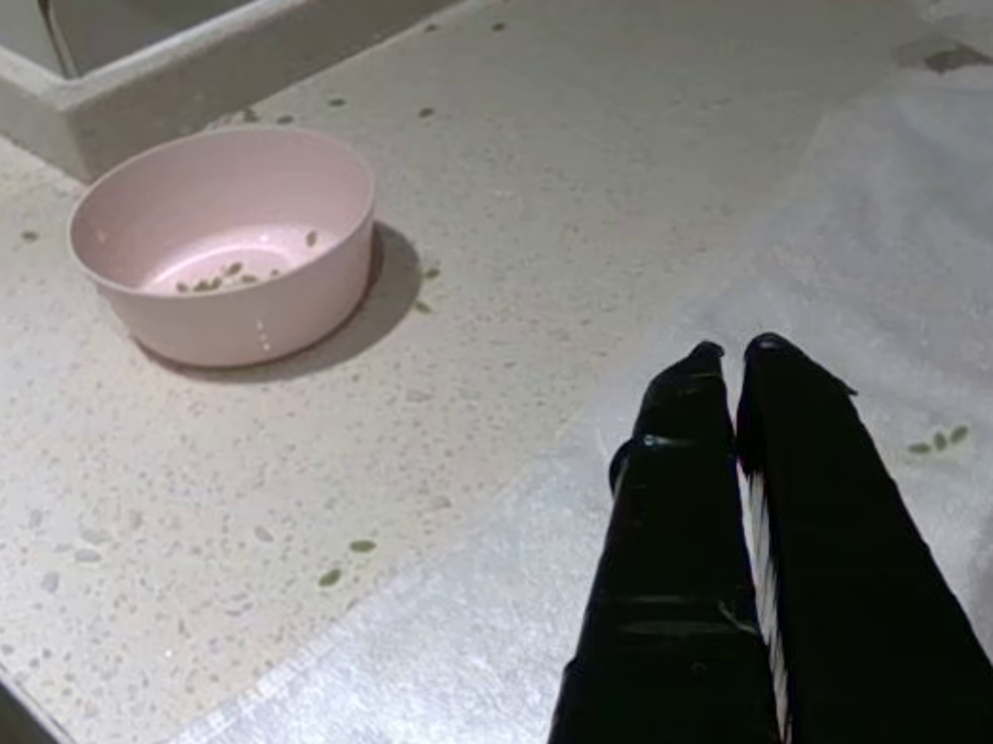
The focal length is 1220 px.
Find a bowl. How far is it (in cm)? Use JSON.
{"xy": [228, 221], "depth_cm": 53.2}
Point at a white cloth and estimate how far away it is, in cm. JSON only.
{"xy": [961, 255], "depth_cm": 50.8}
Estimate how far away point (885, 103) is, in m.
0.595
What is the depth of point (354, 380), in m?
0.473
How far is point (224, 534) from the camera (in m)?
0.417
